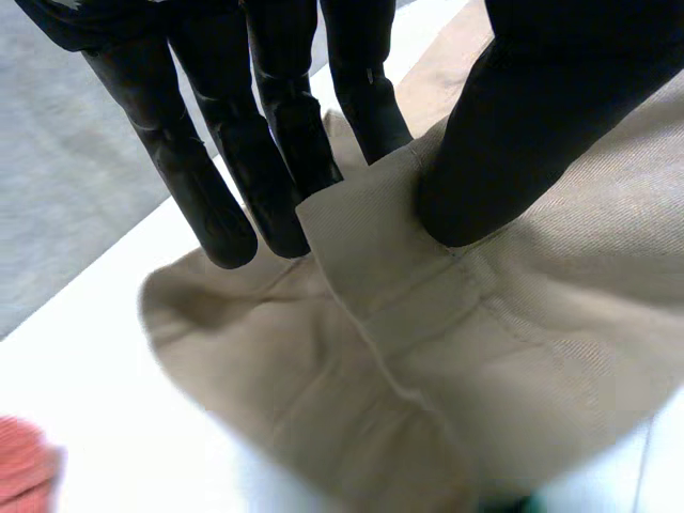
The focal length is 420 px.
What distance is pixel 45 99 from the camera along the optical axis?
1.511 feet

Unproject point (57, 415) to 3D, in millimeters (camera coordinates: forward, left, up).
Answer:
(309, 212, -115)

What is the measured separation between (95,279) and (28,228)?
94 millimetres

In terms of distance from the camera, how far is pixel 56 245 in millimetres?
474

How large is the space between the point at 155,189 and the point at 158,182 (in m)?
0.01

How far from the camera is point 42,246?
1.527ft

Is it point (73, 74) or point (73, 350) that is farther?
point (73, 74)

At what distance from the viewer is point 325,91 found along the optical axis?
0.61m

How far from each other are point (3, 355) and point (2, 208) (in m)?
0.15

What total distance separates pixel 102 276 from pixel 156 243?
0.217 feet

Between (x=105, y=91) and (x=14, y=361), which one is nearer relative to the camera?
(x=14, y=361)

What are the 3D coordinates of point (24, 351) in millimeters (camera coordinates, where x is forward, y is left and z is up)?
(393, 302, -86)

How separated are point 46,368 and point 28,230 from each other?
18.2 centimetres

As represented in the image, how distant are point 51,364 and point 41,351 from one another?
1.34 inches

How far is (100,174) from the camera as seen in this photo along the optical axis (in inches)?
19.81

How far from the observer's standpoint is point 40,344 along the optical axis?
39.1cm

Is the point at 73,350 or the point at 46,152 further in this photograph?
the point at 46,152

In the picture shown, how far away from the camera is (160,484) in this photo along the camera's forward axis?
243 millimetres

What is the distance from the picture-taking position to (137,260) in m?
0.46

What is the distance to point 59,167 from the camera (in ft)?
1.55

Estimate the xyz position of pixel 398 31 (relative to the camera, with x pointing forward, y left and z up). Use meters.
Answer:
(0.618, -0.082, 0.339)
